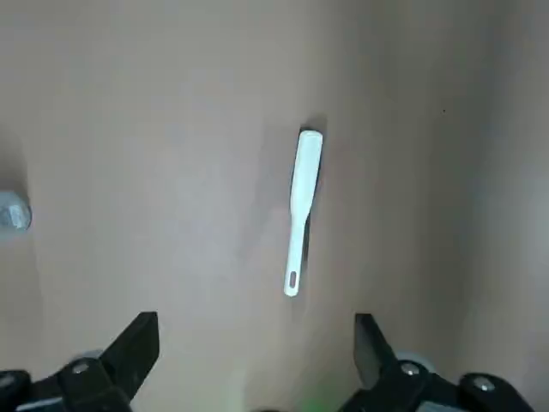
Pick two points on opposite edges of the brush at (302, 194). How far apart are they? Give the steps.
Actual size ≈ 27.2 cm
Opposite edges: (287, 294), (312, 130)
Size in the image = √((312 − 287)² + (294 − 130)²) = 166 px
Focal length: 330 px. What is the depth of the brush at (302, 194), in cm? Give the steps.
Depth = focal length × actual size ÷ size in the image = 330 × 27.2 ÷ 166 = 54.1 cm
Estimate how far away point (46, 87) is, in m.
0.566
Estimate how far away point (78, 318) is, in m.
0.657
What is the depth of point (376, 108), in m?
0.575
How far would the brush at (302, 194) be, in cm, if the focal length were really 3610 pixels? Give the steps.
Depth = focal length × actual size ÷ size in the image = 3610 × 27.2 ÷ 166 = 591.5 cm
